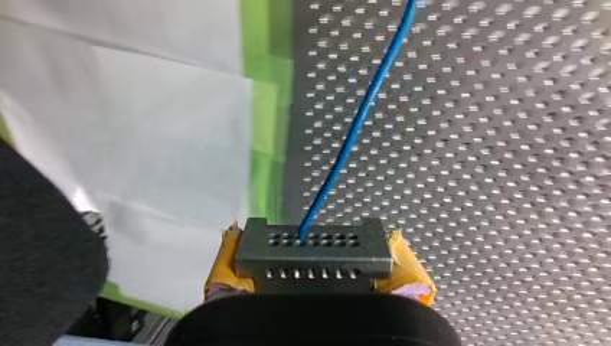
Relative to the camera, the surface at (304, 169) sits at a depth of 47.6 cm.
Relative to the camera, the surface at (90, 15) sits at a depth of 46.4 cm.
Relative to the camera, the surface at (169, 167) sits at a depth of 56.1 cm.
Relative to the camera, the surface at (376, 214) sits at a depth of 47.9 cm.
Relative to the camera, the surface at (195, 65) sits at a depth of 45.0 cm.
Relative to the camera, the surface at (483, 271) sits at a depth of 47.7 cm.
